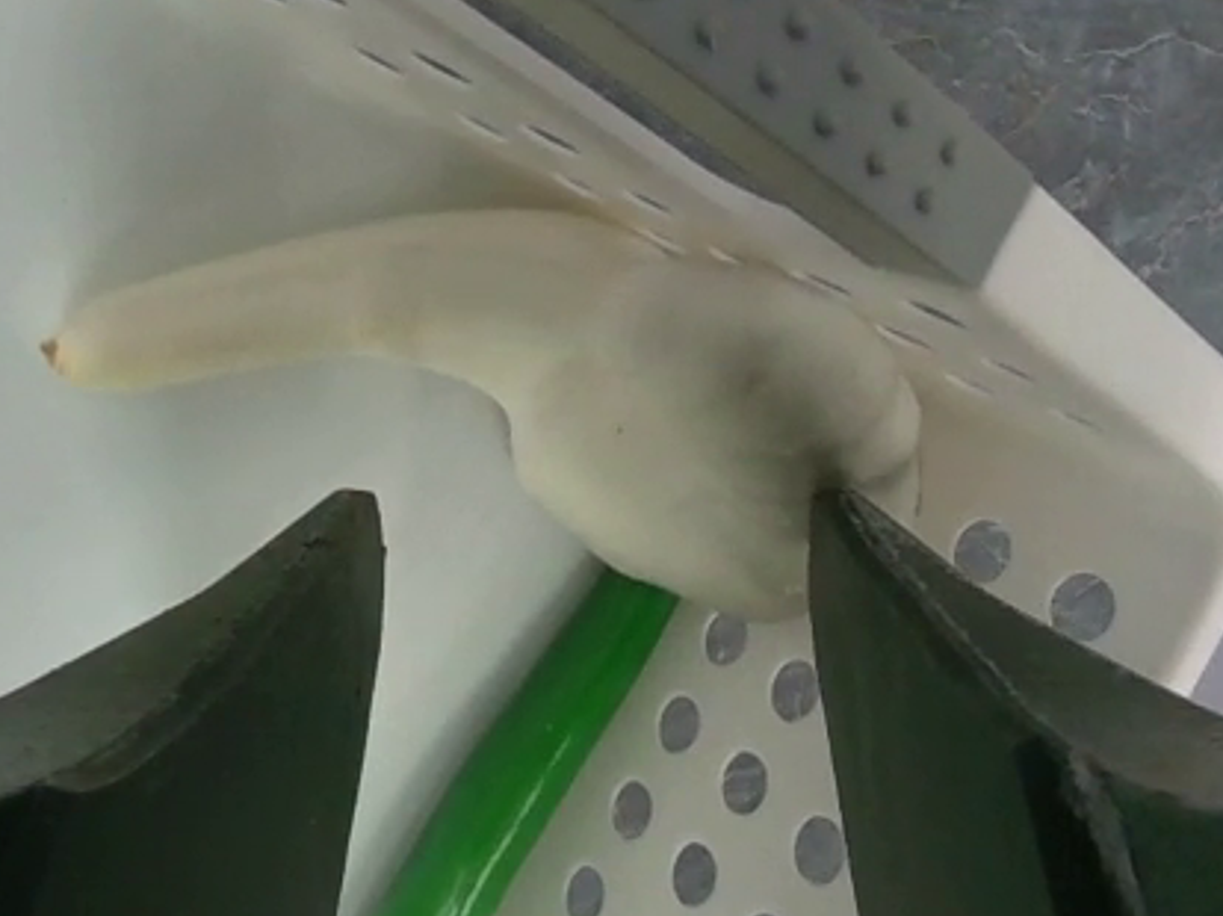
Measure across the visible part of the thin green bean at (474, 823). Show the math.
True size ≈ 1.5 cm
Edges: (441, 804), (528, 855)
Apparent size = sqrt((528 - 441)^2 + (855 - 804)^2) = 101 px
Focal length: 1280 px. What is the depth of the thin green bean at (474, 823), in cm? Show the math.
Depth = focal length * true size / apparent size = 1280 * 1.5 / 101 = 19.0 cm
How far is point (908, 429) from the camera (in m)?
0.148
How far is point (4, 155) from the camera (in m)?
0.137
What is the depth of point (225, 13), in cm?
13.8
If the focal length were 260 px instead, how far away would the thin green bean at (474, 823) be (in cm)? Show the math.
Depth = focal length * true size / apparent size = 260 * 1.5 / 101 = 3.9 cm
